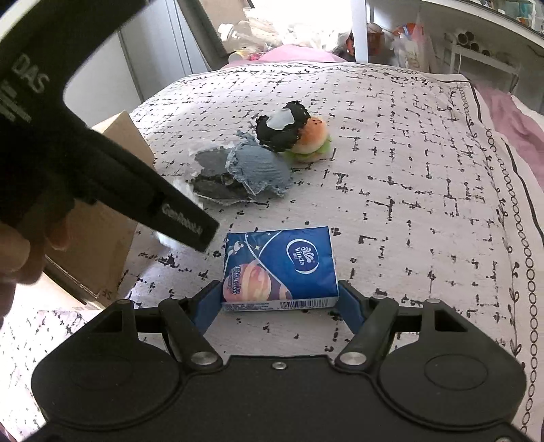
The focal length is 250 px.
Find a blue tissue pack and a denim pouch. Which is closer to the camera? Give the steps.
Blue tissue pack: pixel (281, 265), depth ≈ 13.9 cm
Denim pouch: pixel (262, 170), depth ≈ 20.6 cm
Comparison: 13.9 < 20.6
Closer to the camera: blue tissue pack
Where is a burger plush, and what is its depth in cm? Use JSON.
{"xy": [313, 139], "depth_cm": 22.7}
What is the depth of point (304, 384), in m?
0.048
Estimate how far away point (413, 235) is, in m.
0.177
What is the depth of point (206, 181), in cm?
21.6
